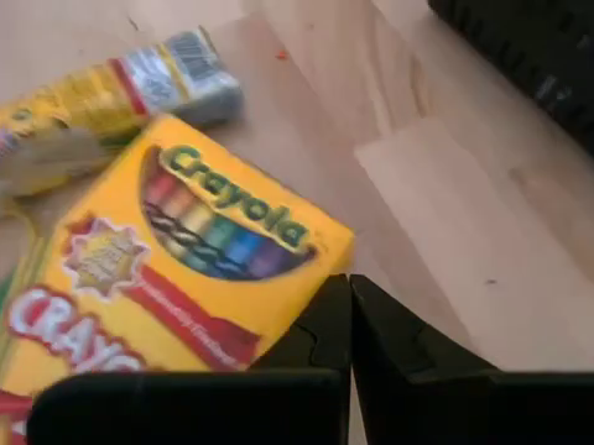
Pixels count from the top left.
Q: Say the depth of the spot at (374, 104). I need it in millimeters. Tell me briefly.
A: I'd say 154 mm.
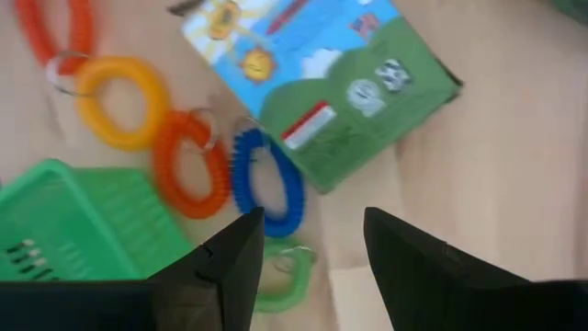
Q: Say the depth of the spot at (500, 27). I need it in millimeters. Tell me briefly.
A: I'd say 138 mm.
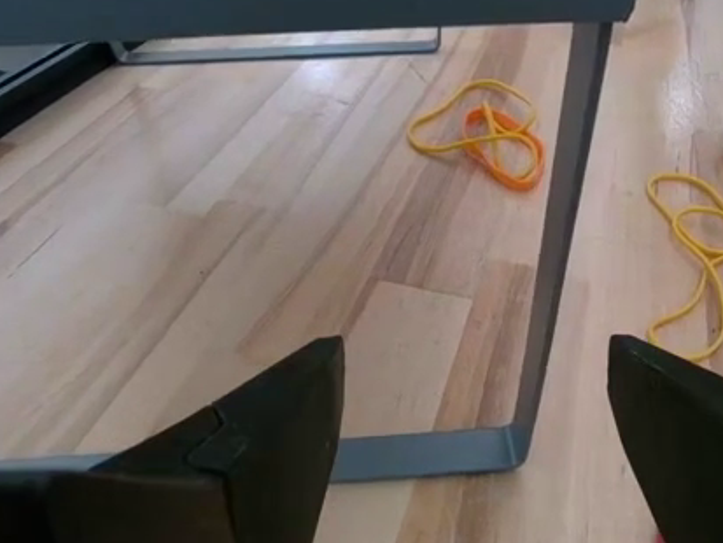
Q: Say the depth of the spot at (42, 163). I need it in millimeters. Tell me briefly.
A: I'd say 336 mm.
